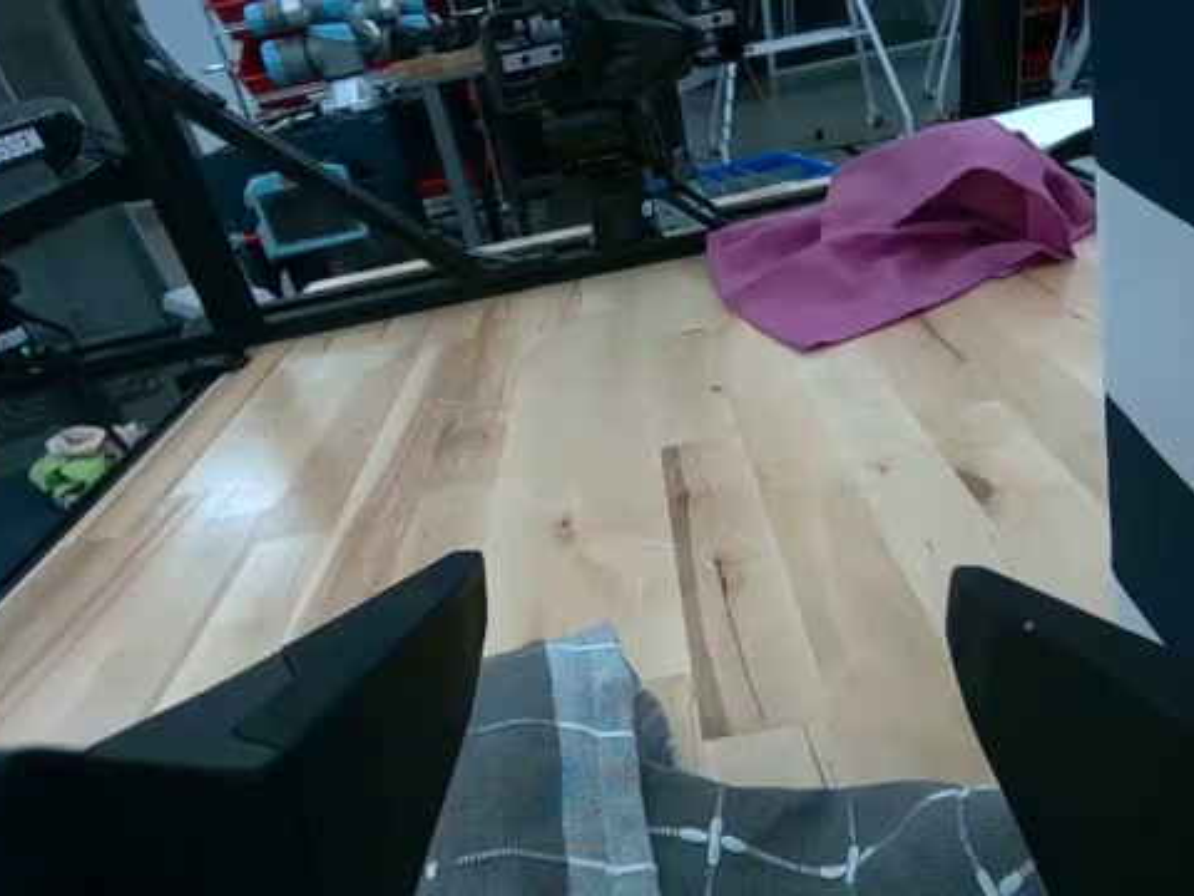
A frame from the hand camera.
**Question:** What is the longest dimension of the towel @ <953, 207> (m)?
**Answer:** approximately 0.230 m

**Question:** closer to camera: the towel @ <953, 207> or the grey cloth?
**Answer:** the grey cloth

